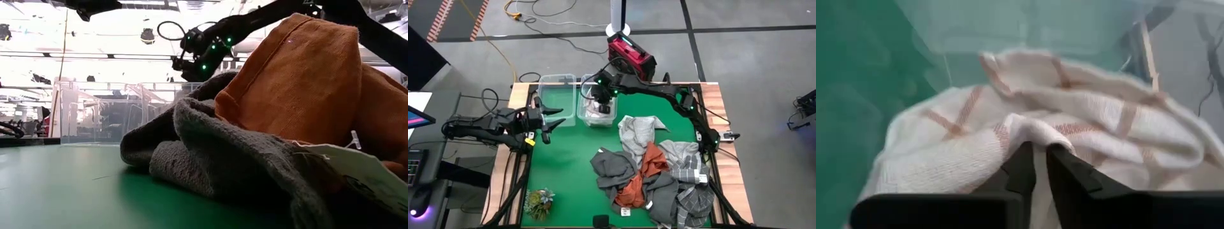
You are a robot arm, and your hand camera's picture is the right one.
Left of the end effector or right of it, where's the white towel @ (1006, 127)? left
How far from the camera would you say the white towel @ (1006, 127) is, in cm? Round it. Write numbers in words. eleven centimetres
